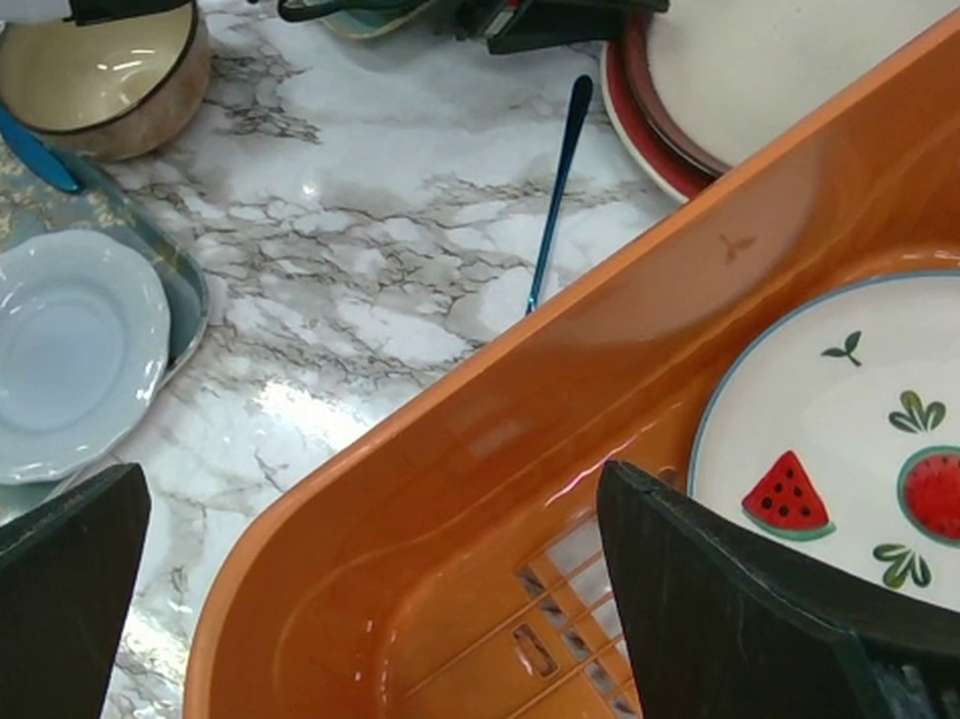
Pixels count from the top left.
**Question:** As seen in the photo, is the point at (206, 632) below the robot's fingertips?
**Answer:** Yes.

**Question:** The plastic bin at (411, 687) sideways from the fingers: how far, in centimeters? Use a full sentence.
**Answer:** The left/right gap between the gripper fingers and the plastic bin at (411, 687) measures 1.0 centimeters right.

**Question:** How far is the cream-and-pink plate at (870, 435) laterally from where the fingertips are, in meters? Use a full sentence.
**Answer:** The sideways correction needed to align the end effector with the cream-and-pink plate at (870, 435) is 0.202 meters right.

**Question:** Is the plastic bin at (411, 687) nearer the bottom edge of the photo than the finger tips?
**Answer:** Yes.

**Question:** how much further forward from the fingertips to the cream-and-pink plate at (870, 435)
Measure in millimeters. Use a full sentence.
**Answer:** Looking down the gripper's axis, the fingertips are behind the cream-and-pink plate at (870, 435) by 110 millimeters.

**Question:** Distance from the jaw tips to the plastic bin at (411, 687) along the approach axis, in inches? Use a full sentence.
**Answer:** Along the gripper's pointing direction, the plastic bin at (411, 687) lies ahead of the fingertips by 1.5 inches.

